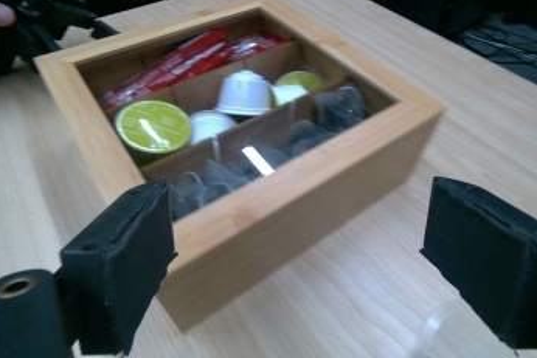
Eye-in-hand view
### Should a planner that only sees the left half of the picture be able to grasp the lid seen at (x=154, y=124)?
yes

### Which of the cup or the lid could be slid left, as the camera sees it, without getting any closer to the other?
the lid

